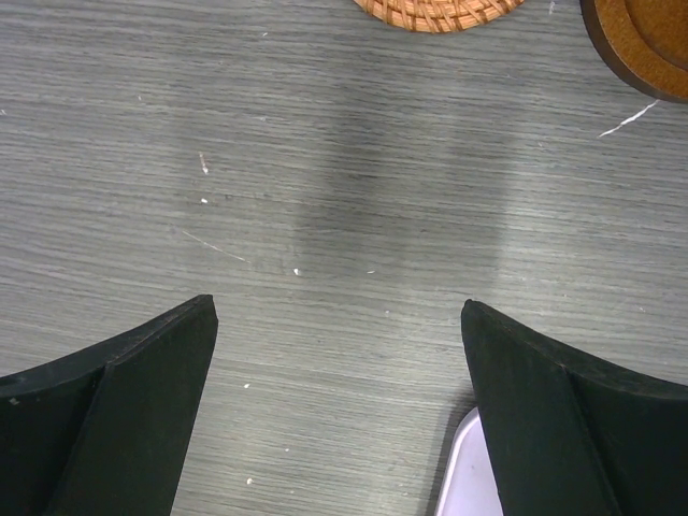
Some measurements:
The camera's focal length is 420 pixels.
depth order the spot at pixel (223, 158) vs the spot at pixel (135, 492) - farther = The spot at pixel (223, 158).
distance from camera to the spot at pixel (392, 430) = 23 centimeters.
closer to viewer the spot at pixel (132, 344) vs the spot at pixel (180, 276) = The spot at pixel (132, 344).
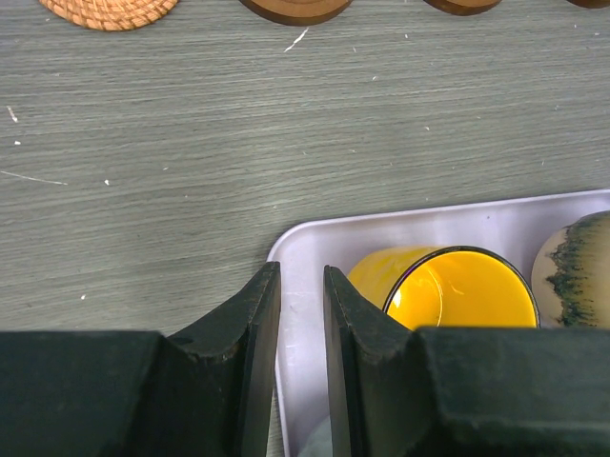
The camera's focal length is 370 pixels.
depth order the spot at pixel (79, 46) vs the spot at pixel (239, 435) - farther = The spot at pixel (79, 46).
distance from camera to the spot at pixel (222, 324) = 8 centimeters.
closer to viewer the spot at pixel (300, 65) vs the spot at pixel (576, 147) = The spot at pixel (300, 65).
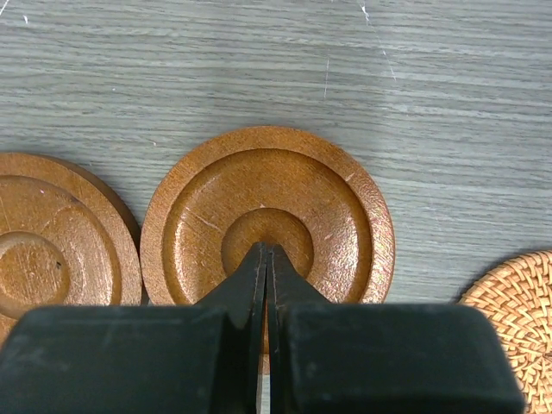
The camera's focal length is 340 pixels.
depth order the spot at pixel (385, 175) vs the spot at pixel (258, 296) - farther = The spot at pixel (385, 175).
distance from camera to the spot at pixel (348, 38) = 14 centimeters.
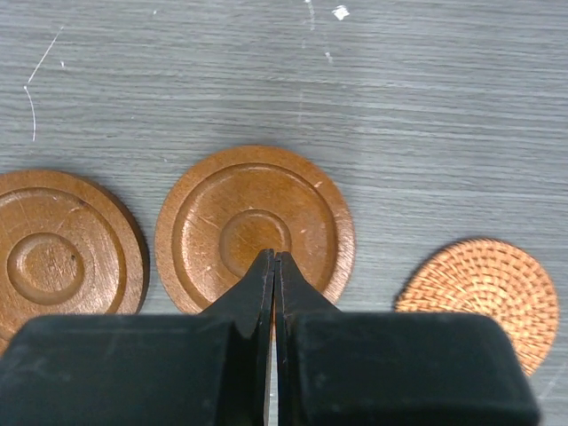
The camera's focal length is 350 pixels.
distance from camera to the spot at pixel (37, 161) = 19 centimeters.
